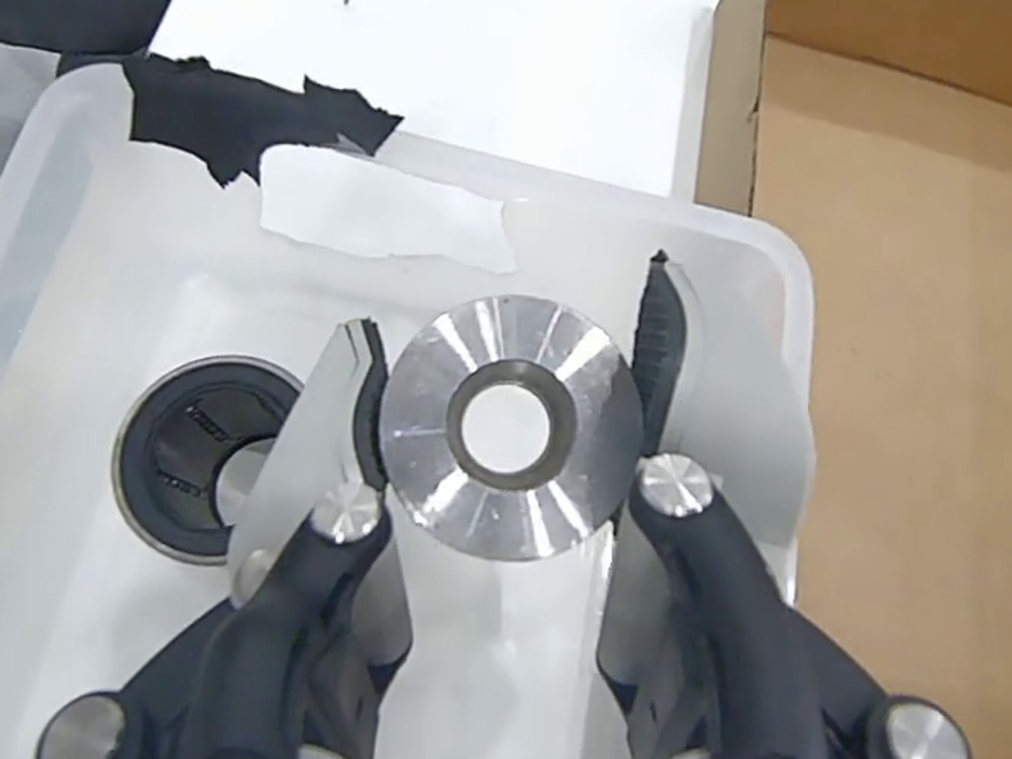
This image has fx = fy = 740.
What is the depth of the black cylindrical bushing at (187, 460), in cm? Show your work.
Physical size ~ 4.9 cm
Endpoints: (150, 542), (235, 357)
Apparent size = sqrt((235 - 150)**2 + (542 - 357)**2) = 204 px
Depth = focal length * physical size / apparent size = 740 * 4.9 / 204 = 17.8 cm
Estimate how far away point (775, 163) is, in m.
0.32
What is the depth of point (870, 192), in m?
0.32
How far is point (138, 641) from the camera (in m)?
0.22
